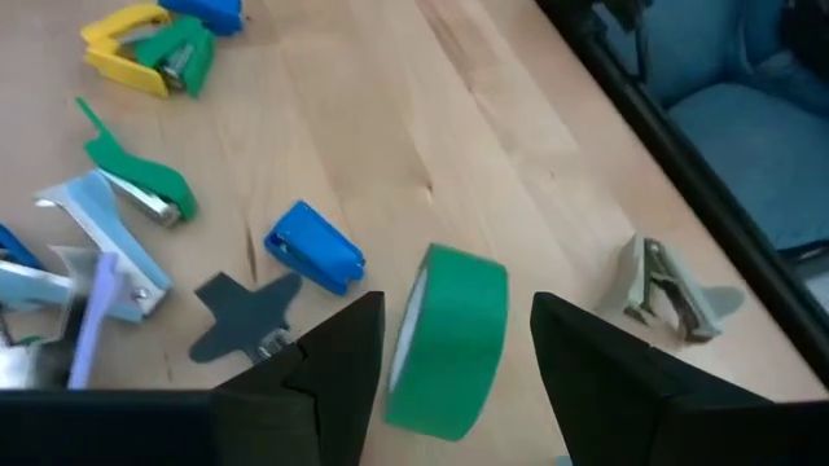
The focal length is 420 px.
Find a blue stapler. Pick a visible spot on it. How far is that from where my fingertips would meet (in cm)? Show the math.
Where the fingertips would meet: pixel (457, 310), depth: about 11.0 cm
Blue stapler: pixel (306, 244), depth: about 15.6 cm
Forward = object depth - fingertip depth = 15.6 - 11.0 = 4.6 cm
Right of the fingertips: about -5.2 cm
Down from the fingertips: about -1.7 cm
Straight-line distance = sqrt(forward^2 + right^2 + down^2) = sqrt(4.6^2 + (-5.2)^2 + (-1.7)^2) = 7.1 cm
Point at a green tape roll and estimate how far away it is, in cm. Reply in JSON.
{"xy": [454, 329], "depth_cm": 10.8}
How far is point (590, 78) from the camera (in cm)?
25.4
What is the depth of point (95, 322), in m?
0.126
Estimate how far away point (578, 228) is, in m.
0.201
